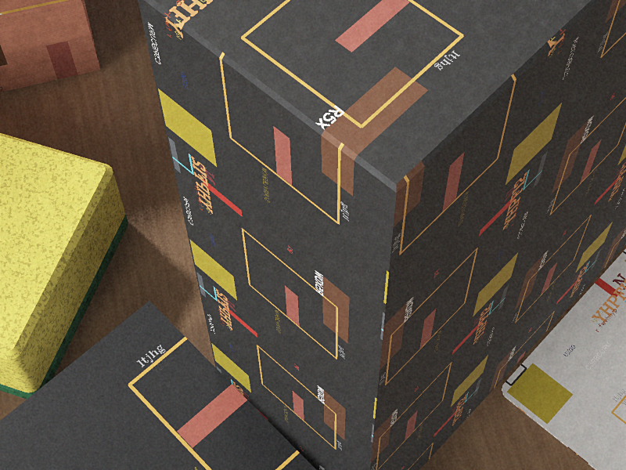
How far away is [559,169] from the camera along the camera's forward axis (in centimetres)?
25.6

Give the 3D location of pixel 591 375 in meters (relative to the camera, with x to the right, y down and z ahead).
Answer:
(0.090, 0.045, 0.373)

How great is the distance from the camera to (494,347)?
12.92 inches

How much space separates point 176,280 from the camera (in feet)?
1.288

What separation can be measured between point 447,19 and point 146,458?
0.597ft

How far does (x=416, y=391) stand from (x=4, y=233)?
149 millimetres

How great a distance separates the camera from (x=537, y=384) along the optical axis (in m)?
0.372

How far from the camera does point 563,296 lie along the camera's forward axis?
363 mm

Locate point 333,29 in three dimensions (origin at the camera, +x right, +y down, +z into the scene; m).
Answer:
(0.004, -0.035, 0.198)

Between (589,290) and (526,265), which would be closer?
(526,265)

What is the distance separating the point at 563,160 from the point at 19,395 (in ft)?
0.659

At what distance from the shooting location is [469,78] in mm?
193

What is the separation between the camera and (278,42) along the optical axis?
0.646 feet

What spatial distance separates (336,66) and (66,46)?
24.9cm

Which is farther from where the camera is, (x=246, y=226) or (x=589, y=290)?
(x=589, y=290)

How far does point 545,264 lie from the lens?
1.018 ft

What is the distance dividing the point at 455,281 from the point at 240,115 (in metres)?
0.067

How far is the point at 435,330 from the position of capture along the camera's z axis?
260 mm

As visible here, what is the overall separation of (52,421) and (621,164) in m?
0.177

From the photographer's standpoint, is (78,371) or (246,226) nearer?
(246,226)

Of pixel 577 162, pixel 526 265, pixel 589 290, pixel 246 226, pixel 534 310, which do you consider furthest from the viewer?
pixel 589 290

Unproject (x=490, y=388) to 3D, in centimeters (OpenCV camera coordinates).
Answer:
(5.6, 4.8, 36.5)

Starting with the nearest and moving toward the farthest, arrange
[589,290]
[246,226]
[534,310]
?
[246,226], [534,310], [589,290]
